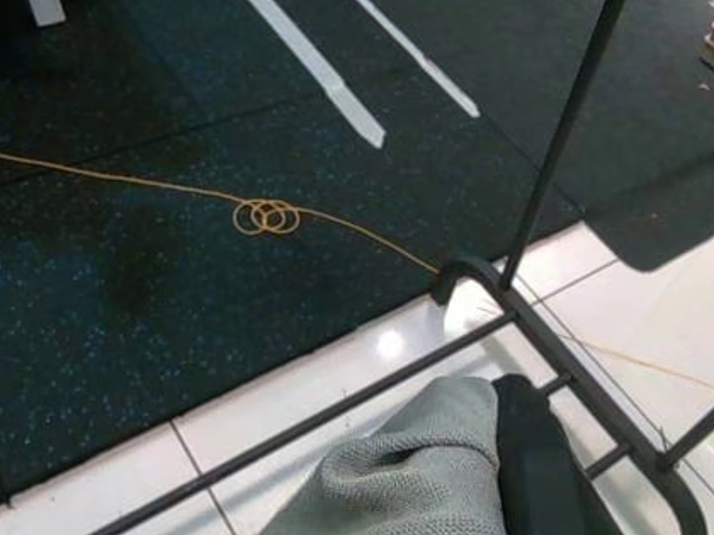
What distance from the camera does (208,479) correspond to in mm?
689

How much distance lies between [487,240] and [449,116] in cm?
27.8

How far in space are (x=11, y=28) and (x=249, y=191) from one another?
1.684 ft

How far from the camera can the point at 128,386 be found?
0.842m

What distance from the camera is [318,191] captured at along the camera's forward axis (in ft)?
3.511

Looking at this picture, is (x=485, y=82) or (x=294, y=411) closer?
(x=294, y=411)

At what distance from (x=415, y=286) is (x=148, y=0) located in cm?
74.6

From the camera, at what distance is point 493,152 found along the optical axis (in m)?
1.172

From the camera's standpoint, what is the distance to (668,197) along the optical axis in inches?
46.23

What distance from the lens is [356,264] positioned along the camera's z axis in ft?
3.256

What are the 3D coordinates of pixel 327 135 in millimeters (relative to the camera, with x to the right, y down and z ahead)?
(-44, -216, 1147)

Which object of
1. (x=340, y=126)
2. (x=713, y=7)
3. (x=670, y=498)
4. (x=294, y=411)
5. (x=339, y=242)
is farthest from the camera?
(x=713, y=7)

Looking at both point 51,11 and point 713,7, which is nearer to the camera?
point 51,11

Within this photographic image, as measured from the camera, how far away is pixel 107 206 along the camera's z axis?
100.9 cm

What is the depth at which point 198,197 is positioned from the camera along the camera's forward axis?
40.75 inches

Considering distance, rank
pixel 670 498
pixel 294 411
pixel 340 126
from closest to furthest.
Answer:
pixel 670 498
pixel 294 411
pixel 340 126

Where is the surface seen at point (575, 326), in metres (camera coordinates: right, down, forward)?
(0.326, 0.087, 0.986)

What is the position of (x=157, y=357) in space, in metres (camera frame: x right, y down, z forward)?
(-0.244, 0.112, 0.870)

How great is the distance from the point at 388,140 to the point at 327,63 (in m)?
0.207

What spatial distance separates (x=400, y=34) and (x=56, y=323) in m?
0.821

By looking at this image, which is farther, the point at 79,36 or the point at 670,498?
the point at 79,36

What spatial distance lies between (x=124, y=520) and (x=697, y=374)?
78.6 cm

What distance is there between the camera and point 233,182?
1061 mm
